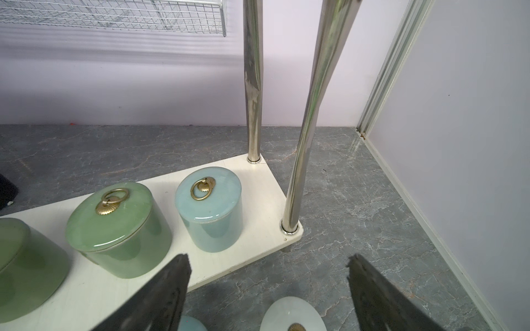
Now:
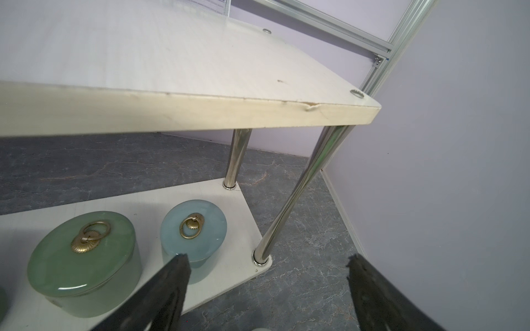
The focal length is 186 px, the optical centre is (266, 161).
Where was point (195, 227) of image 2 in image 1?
[206, 190]
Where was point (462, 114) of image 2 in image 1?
out of view
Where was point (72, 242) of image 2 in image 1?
[97, 207]
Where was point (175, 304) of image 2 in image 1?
on the gripper
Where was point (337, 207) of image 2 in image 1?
[386, 174]
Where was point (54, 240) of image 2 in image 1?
[85, 206]
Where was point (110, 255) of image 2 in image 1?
[129, 217]
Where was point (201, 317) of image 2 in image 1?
[235, 287]
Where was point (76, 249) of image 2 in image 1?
[100, 212]
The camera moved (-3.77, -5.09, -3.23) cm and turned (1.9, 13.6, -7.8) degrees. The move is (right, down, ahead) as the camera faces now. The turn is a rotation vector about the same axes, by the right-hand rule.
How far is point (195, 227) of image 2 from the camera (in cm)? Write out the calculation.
In image 1: (206, 190)
Lens distortion: small
Without the rotation = (206, 190) rotated by (-1.9, -13.6, 7.8) degrees = (147, 187)
Disparity in x = 147 − 195 = -48 px
Pixels from centre = 147 − 266 = -119 px
Depth = (focal length × move right − pixels from centre × move ahead) / disparity = (186 × (-3.77) − (-119) × (-3.23)) / (-48) = (-701.22 − 384.37) / (-48) = -1085.59 / (-48) = 22.6 cm
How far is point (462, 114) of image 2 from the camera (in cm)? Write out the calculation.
In image 1: out of view, so can't triangulate
Depth by eye ≈ 36.7 cm
